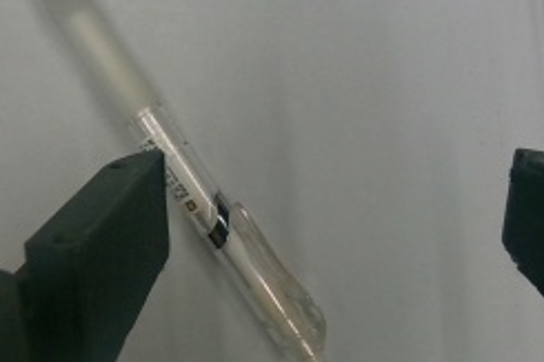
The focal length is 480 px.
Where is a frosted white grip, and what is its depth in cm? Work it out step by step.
Pixel: (83, 23)
Edges: (83, 59), (116, 36)
Size in the image = √((116 - 83)² + (59 - 36)²) = 40 px
Physical size ≈ 1.1 cm
Distance = focal length · physical size / size in the image = 480 · 1.1 / 40 = 13.2 cm
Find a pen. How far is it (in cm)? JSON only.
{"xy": [287, 312], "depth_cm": 14.0}
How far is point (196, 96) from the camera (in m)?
0.144
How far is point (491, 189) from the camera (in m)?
0.175
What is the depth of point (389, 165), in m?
0.163
